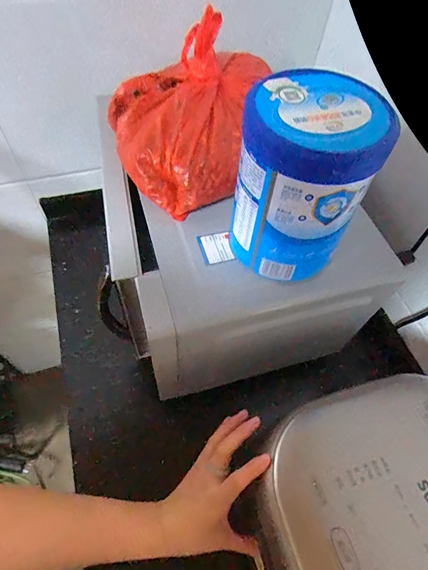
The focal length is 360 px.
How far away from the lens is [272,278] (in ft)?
1.332

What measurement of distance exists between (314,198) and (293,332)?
0.676 ft

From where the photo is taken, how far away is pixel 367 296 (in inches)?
17.27

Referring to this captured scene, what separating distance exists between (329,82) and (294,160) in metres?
0.099

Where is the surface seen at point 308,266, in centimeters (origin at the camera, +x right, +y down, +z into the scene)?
(10.4, -2.0, 39.8)

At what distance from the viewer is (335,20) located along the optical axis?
634 mm

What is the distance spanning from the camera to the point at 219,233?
0.446 metres

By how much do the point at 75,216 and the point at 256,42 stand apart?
48.6 centimetres

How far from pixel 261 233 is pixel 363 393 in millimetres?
217

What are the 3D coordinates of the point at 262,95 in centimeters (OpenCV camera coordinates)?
(4.1, -15.9, 30.4)

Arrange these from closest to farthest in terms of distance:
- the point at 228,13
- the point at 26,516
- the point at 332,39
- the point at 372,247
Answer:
the point at 26,516
the point at 372,247
the point at 228,13
the point at 332,39

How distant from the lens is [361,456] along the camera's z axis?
1.185 feet

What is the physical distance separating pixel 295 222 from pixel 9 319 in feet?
3.455

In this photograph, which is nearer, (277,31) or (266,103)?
(266,103)

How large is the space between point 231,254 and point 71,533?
330 mm

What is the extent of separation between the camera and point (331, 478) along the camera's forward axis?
1.145 feet

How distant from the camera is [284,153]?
0.284 m

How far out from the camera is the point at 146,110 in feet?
1.478

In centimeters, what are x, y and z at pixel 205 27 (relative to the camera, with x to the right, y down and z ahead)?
(-1.0, -30.5, 43.0)

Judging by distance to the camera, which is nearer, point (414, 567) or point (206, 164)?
point (414, 567)

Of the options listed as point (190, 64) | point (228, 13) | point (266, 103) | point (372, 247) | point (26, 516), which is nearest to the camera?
point (266, 103)

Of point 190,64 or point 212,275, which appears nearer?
point 212,275

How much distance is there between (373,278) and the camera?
0.414m
